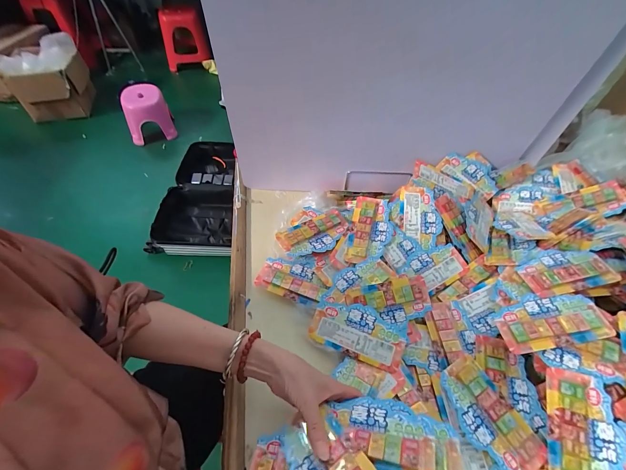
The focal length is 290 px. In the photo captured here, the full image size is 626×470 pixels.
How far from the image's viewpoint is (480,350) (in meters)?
0.447

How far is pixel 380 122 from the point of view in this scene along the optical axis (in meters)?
0.521

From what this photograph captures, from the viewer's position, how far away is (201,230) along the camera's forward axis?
1402 millimetres

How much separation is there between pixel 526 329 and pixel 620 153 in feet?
1.548

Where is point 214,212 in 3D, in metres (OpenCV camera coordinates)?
(-0.489, -0.110, 1.442)

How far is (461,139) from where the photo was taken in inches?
23.24

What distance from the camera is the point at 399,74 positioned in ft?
1.307

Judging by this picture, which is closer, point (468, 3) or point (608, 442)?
point (468, 3)

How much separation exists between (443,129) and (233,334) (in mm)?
526

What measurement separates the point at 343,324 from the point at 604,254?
49.0 centimetres

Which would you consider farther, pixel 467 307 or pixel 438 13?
pixel 467 307

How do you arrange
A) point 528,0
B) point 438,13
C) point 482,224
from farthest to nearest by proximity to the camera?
point 482,224
point 528,0
point 438,13

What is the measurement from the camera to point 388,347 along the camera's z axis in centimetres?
45.0

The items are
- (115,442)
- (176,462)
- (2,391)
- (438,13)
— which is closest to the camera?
(2,391)

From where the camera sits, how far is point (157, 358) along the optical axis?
1.220 ft

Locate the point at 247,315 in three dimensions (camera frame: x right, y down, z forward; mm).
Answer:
(-115, 142, 512)

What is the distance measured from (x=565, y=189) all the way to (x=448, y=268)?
0.336 m

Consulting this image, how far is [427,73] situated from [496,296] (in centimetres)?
36.7

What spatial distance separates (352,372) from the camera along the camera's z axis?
444 mm

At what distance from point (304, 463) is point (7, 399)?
26.9 cm

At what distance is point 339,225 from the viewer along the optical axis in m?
0.581

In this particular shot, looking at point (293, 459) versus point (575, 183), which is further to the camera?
point (575, 183)

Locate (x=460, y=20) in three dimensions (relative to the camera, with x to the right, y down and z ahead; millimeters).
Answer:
(167, -243, 329)
